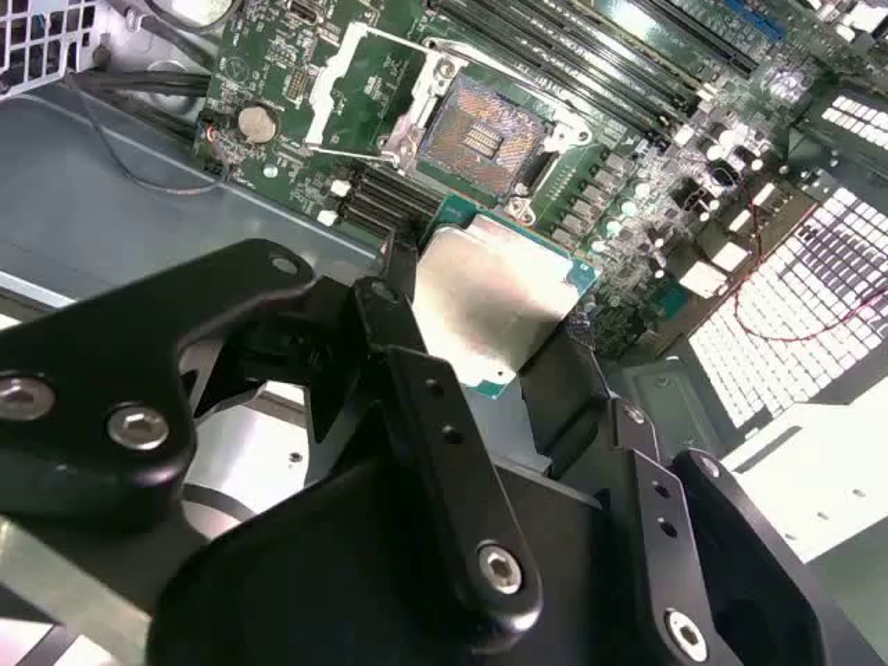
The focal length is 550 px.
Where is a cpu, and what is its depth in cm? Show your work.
Location: (493, 312)
Edge pixels: (429, 244), (544, 340)
Span in the image = sqrt((544 - 429)^2 + (340 - 244)^2) = 150 px
Physical span: about 4.2 cm
Distance = focal length * physical span / span in the image = 550 * 4.2 / 150 = 15.4 cm
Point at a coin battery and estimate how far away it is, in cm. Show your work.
Location: (257, 124)
Edge pixels: (237, 124), (276, 124)
Span in the image = 276 - 237 = 39 px
Physical span: about 2.2 cm
Distance = focal length * physical span / span in the image = 550 * 2.2 / 39 = 31.0 cm
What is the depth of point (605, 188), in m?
0.32
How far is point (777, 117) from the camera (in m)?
0.29
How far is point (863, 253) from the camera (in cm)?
24.8
